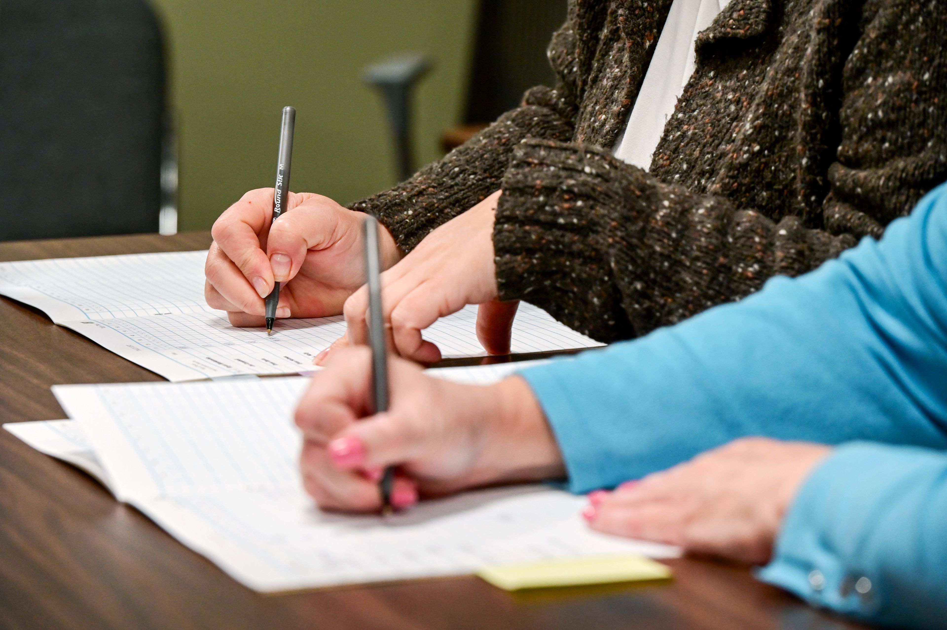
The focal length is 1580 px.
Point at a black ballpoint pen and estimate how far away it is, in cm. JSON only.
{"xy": [379, 347], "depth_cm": 70.5}
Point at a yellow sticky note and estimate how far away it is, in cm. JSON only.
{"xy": [575, 572], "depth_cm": 65.9}
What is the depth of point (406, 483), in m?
0.715
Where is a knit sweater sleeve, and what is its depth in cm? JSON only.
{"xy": [633, 243], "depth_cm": 90.3}
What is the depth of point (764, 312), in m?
0.775
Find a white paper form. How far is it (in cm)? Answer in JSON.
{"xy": [267, 505], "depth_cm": 72.5}
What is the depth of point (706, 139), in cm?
106.1
